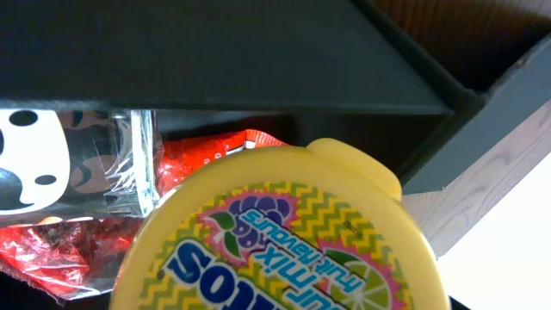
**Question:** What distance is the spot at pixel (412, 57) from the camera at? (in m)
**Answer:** 0.083m

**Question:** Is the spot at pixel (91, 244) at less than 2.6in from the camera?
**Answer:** no

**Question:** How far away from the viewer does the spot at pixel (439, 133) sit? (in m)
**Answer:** 0.079m

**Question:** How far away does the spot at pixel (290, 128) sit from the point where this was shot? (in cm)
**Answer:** 17.7cm

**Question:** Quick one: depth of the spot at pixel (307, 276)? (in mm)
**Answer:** 65mm

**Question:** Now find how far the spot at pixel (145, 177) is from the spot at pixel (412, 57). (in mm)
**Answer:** 86mm

